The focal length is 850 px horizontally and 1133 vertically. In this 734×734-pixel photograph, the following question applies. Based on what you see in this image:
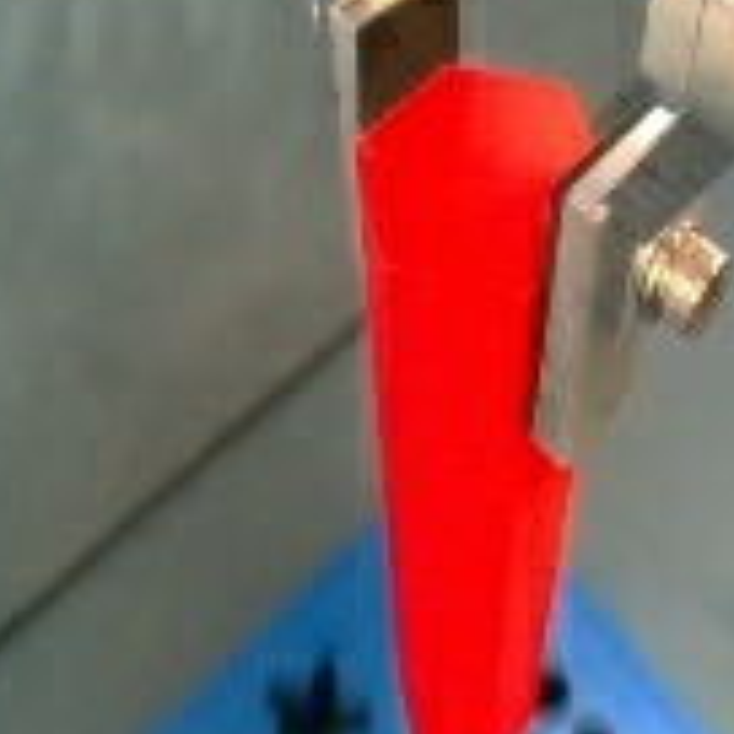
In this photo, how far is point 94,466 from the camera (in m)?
0.43

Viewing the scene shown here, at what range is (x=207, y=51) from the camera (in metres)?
0.45

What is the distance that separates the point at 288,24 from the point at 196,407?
0.16 meters

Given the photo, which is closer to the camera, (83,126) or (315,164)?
(83,126)

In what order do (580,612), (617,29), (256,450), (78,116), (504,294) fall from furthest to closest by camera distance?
(617,29) → (256,450) → (78,116) → (580,612) → (504,294)

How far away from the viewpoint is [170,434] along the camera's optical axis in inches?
17.86

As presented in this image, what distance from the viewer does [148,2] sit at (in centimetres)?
43.6

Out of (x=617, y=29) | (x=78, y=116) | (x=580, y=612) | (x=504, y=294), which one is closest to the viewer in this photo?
(x=504, y=294)

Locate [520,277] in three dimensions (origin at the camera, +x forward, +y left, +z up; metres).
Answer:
(0.125, -0.023, 0.010)

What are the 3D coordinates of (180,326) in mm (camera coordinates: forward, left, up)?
(452, 96, 15)

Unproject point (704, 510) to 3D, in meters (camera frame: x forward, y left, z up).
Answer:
(0.429, -0.177, -0.056)

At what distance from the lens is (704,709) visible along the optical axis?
1.231ft

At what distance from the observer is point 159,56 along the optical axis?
1.442 ft

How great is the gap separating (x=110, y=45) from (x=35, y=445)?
0.15 m

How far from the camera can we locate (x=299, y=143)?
0.48 m

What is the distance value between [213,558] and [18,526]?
0.09 meters

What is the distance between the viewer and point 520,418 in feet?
0.46

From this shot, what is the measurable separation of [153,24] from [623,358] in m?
0.36

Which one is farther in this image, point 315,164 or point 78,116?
point 315,164

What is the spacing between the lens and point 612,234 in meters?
0.12

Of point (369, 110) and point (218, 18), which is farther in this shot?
point (218, 18)

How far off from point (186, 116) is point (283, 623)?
8.09 inches

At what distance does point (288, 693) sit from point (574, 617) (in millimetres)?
123
